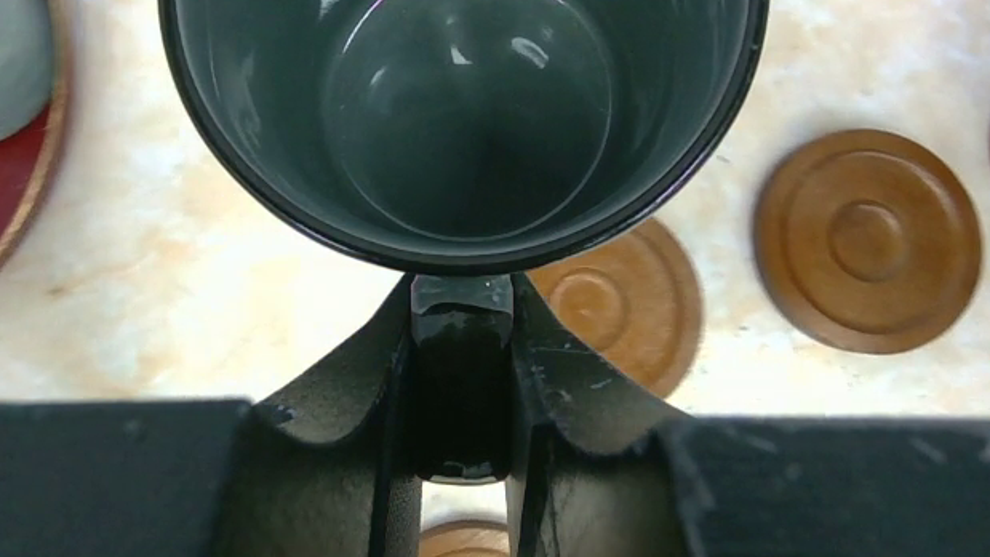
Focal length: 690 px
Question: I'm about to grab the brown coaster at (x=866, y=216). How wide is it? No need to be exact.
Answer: 4 inches

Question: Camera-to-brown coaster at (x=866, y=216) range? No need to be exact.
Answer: 13 inches

